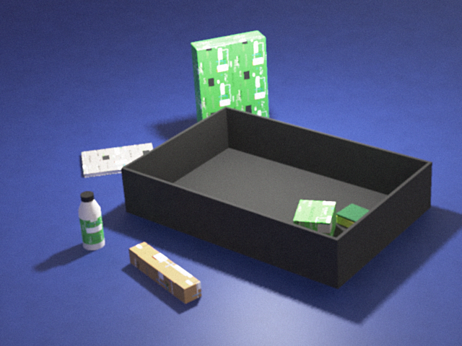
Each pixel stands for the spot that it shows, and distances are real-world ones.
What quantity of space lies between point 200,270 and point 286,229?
0.711 feet

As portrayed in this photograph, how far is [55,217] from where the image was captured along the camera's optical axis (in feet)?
8.39

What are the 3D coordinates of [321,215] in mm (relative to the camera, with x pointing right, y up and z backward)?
(201, -94, -2371)

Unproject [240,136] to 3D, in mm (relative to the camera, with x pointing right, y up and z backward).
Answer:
(23, 95, -2779)

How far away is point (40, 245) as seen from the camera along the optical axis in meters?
2.45

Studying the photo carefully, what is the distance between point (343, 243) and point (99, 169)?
31.72 inches

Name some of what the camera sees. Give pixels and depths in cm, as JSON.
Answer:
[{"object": "bottle", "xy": [90, 222], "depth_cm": 238.2}]

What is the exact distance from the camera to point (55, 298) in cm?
225.7

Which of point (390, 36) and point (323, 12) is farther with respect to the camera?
point (323, 12)

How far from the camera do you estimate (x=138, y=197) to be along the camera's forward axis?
2.51 m

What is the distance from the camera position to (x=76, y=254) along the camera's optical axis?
2.40 m

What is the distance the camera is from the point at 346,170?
102.44 inches

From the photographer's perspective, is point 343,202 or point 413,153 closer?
point 343,202

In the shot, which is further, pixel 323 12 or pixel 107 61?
pixel 323 12

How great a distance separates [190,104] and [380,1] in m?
1.03

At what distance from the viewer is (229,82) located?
2753 millimetres

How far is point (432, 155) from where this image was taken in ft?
8.94

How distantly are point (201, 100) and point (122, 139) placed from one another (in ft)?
0.96
